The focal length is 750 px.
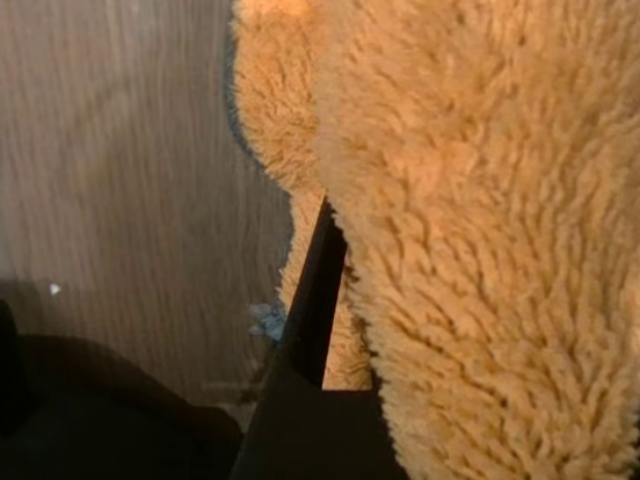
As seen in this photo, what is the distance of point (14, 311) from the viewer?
0.577 meters

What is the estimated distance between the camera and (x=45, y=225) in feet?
1.762

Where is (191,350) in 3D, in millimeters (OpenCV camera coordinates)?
(-94, 82, 574)

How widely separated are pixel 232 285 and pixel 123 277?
0.079m

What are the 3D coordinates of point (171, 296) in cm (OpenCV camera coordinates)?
(-10.5, 4.0, 55.3)

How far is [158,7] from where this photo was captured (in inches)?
17.64

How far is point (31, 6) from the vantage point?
0.460 metres

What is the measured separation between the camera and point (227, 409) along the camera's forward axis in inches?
23.52

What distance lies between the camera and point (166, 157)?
49.8 cm

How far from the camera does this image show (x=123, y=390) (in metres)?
0.602

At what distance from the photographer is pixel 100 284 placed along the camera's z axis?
555mm

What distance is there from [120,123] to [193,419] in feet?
0.809

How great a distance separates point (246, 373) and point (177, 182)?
161 mm

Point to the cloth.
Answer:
(503, 114)
